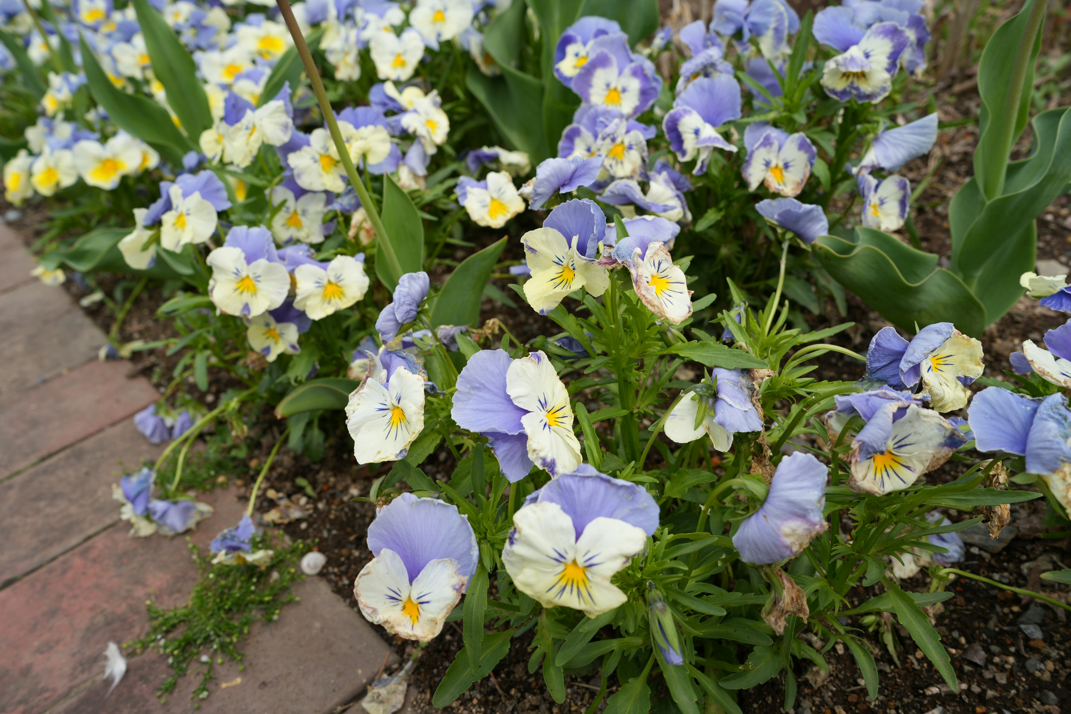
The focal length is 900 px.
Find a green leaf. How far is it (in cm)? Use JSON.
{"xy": [901, 282], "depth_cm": 48.7}
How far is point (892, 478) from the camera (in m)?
0.339
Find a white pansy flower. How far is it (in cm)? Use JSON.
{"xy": [544, 413], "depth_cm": 35.4}
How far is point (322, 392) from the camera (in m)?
0.520
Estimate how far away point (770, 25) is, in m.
0.565
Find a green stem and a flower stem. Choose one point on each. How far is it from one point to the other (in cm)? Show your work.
Green stem: at (779, 287), depth ≈ 41.5 cm
Flower stem: at (265, 471), depth ≈ 55.8 cm
Difference in the image plane ≈ 29.9 cm
Depth difference = 55.8 − 41.5 = 14.3 cm
Distance = √(difference in the image plane² + depth difference²) = √(29.9² + 14.3²) = 33.1 cm
